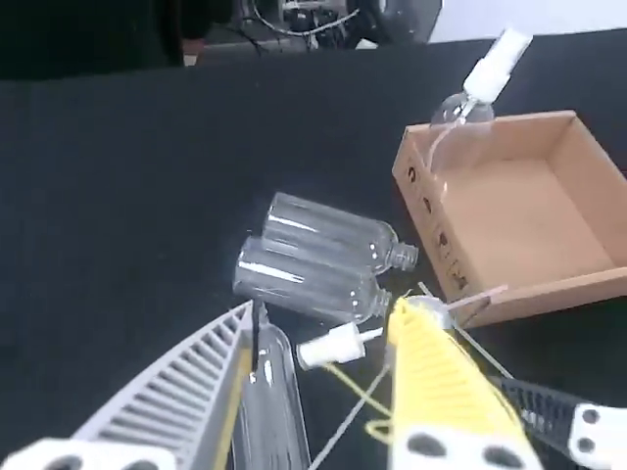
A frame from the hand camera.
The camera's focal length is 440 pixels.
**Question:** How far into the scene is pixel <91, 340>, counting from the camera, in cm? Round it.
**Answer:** About 31 cm.

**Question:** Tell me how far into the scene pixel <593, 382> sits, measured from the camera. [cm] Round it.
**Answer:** About 31 cm.

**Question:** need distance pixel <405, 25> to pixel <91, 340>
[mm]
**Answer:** About 1302 mm.

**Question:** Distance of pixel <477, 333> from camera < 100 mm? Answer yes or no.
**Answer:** No.

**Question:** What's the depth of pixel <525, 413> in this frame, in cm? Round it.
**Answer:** About 18 cm.

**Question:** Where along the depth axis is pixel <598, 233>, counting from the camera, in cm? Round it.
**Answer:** About 37 cm.

